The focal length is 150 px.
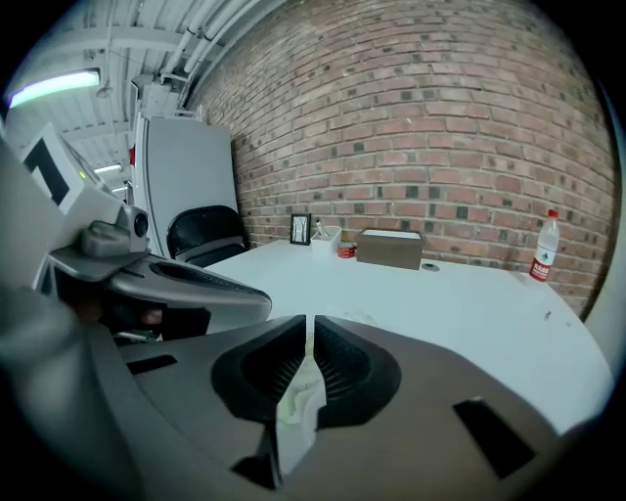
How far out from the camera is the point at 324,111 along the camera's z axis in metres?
0.486

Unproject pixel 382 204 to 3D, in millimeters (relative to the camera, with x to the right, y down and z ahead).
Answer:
(261, -151, 494)

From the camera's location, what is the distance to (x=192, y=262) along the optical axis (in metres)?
0.630

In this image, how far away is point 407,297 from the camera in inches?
11.22

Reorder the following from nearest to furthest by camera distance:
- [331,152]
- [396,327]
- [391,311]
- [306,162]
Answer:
[396,327] → [391,311] → [331,152] → [306,162]

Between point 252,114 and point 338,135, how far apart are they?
1.999 ft

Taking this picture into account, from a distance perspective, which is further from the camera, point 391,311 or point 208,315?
point 391,311

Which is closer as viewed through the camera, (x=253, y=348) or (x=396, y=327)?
(x=253, y=348)

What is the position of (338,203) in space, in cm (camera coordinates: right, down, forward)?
(11.5, -17.6, 58.8)

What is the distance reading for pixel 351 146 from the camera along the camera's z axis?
48.6 cm

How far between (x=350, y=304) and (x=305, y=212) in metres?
0.499

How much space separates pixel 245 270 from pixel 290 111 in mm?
749

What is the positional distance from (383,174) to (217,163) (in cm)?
87.4

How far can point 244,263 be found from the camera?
549 mm

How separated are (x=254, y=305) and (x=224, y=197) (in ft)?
2.980

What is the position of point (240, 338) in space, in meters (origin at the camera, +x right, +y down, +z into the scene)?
(-0.037, 0.048, 0.065)

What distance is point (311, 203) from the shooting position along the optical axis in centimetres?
65.9

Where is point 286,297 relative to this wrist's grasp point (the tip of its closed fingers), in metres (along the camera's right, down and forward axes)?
(-0.053, 0.073, 0.235)

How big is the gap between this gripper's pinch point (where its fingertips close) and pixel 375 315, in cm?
21.7

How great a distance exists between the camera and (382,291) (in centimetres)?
32.3

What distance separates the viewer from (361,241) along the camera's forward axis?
0.454m

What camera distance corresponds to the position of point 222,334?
64 millimetres

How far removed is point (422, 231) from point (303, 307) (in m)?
0.465

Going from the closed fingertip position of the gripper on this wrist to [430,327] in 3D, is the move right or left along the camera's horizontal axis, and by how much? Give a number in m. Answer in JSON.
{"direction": "right", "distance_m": 0.221}

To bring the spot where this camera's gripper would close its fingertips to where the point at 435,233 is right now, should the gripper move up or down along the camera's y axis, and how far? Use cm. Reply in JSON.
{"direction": "up", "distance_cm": 9.5}

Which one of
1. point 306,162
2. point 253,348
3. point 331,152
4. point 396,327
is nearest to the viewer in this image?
point 253,348

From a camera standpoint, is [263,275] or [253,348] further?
[263,275]
